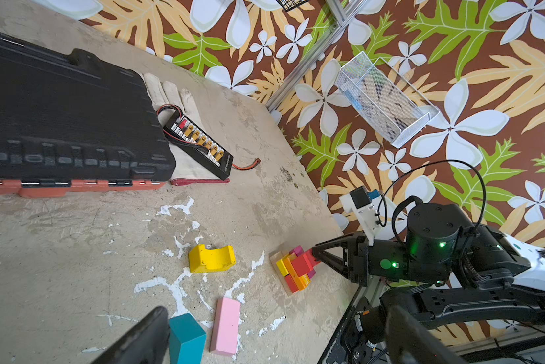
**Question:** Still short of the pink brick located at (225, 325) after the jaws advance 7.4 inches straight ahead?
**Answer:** Nope.

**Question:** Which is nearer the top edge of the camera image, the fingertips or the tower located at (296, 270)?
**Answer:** The tower located at (296, 270) is nearer the top of the camera image than the fingertips.

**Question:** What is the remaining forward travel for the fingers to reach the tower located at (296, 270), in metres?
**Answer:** 0.237 metres from the fingertips.

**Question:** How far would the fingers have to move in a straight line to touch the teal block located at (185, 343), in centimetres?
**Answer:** Estimated at 19.2 centimetres.

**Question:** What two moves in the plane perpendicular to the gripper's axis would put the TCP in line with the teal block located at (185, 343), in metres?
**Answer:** The gripper should go 0.095 metres left and 0.146 metres down.

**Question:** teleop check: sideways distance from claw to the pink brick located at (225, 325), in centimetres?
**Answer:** My estimate is 6.4 centimetres left.

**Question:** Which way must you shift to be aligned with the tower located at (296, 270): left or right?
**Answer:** I'm going with right.

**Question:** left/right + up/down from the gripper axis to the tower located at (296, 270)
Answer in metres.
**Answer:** The sideways and vertical offset from the gripper's axis to the tower located at (296, 270) is 0.038 metres right and 0.204 metres down.

